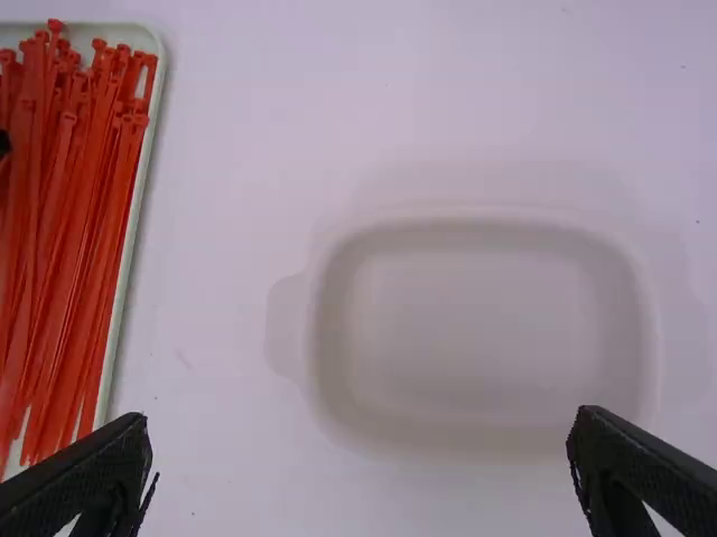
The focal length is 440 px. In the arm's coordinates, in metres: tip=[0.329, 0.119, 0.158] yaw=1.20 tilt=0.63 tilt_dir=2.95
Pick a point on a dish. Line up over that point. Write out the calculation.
Dish: pixel (483, 337)
Where the gripper would land: (403, 376)
Error right in the picture ~ 0.051 m
Error up in the picture ~ 0.024 m
Picture right, in the arm's axes = (cos(yaw), sin(yaw)) = (cos(1.20), sin(1.20)) = (0.362, 0.932)
Picture up, in the arm's axes = (-sin(yaw), cos(yaw)) = (-0.932, 0.362)
Move = error right * picture right + error up * picture up = 0.051 * (0.362, 0.932) + 0.024 * (-0.932, 0.362) = (-0.004, 0.056) m
New position = tip + move = (0.329, 0.119) + (-0.004, 0.056) = (0.325, 0.175) m
Length of the move = sqrt((-0.004)**2 + 0.056**2) = 0.056 m
Lined up already (within 0.02 m)? 0.056 >= 0.02, so no
